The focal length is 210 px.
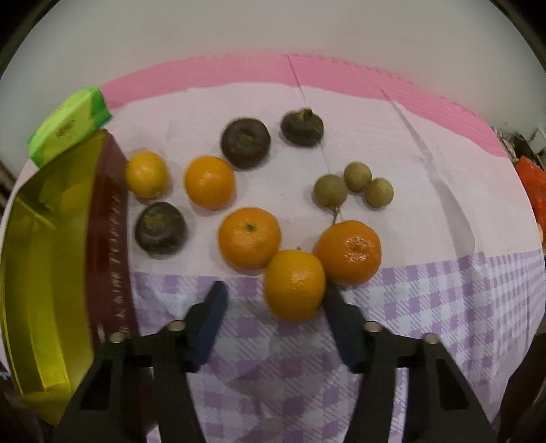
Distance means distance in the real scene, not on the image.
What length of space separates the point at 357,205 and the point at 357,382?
117 mm

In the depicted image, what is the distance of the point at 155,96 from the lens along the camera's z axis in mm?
213

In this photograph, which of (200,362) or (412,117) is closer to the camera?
(200,362)

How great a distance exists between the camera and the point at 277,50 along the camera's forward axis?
0.979 feet

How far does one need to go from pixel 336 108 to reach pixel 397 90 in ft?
0.643

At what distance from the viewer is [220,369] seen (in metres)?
0.090

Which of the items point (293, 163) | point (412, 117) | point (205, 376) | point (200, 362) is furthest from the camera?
point (412, 117)

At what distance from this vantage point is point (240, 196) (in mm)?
140

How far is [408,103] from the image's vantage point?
246mm

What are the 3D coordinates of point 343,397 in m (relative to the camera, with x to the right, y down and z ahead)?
(0.039, 0.093, 0.084)

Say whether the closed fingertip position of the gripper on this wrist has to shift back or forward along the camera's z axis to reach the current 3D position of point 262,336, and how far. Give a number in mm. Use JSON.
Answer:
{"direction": "back", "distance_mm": 30}

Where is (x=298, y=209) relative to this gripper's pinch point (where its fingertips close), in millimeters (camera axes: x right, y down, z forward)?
(17, -49, 7)

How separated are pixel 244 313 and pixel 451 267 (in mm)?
161

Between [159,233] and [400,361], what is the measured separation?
136mm

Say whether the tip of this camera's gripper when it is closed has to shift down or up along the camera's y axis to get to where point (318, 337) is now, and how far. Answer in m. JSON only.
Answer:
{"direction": "down", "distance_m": 0.023}

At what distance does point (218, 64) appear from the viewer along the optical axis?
26.4 cm

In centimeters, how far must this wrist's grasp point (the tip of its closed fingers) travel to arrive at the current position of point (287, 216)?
4.5

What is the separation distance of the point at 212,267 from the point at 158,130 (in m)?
0.160

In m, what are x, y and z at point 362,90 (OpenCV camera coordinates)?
(0.132, -0.208, 0.240)

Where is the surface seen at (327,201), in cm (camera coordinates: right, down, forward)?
(3.6, -1.9, 13.4)

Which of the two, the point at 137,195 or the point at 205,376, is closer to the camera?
the point at 205,376

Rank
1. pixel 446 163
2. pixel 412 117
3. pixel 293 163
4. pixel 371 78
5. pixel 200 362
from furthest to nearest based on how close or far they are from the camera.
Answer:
pixel 371 78, pixel 412 117, pixel 446 163, pixel 293 163, pixel 200 362

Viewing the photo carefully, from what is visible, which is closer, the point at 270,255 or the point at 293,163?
the point at 270,255

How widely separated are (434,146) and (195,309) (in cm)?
30.1

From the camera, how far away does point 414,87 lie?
29.2 cm

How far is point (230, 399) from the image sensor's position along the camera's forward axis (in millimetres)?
82

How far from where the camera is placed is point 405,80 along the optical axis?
0.305m
